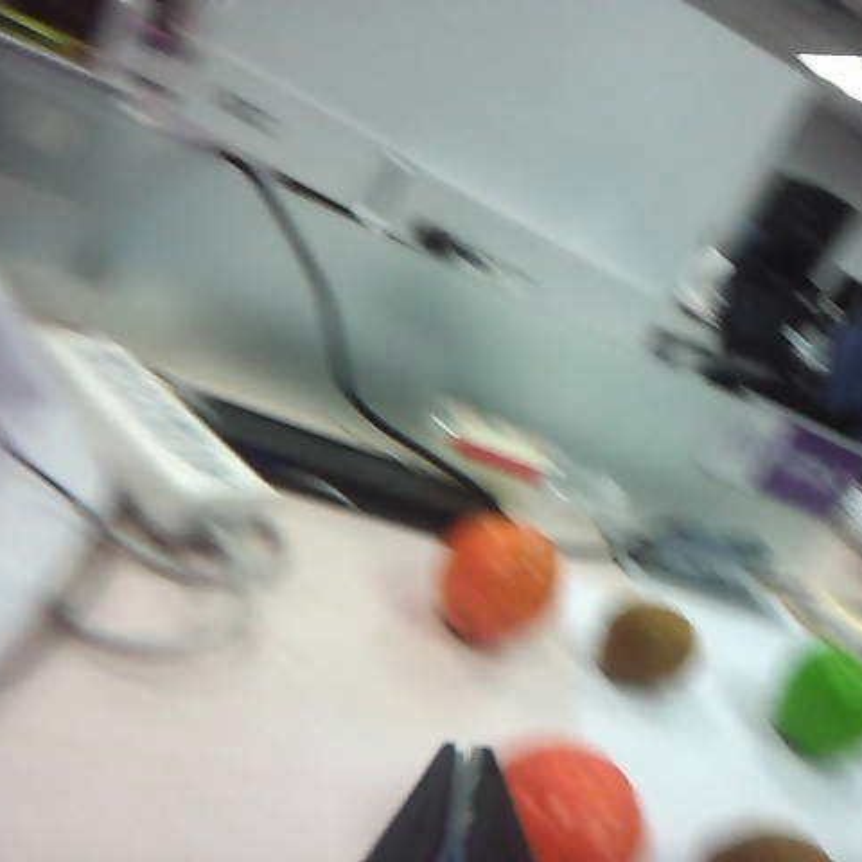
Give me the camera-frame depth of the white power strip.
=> That's 42.0 centimetres.
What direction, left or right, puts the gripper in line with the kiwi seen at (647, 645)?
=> From what I can see, right.
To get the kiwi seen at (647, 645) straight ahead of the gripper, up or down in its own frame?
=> It's down in the gripper's frame.
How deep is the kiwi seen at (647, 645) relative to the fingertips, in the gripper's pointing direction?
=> About 32.0 centimetres.
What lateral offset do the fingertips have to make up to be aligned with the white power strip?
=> Roughly 17.9 centimetres left.
